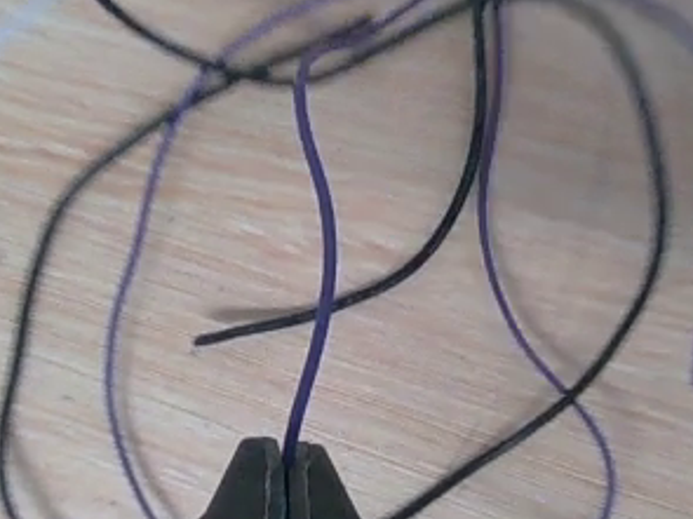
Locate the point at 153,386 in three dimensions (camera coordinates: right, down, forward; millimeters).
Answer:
(-47, 31, 223)

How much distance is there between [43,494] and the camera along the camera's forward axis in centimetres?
22.5

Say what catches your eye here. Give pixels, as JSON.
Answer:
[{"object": "purple strand", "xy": [327, 254]}]

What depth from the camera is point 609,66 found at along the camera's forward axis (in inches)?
8.53

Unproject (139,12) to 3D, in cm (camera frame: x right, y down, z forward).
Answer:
(-4.8, -5.7, 22.0)

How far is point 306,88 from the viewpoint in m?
0.219

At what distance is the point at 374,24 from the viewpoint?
21.8 cm

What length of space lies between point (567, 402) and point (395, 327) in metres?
0.044

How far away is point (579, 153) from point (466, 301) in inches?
1.67

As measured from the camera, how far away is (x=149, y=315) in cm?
22.2

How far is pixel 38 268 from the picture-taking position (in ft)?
0.732

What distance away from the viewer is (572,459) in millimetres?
219

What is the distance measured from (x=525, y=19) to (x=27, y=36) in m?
0.116

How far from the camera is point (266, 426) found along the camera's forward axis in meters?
0.222

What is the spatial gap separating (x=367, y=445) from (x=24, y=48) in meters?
0.125
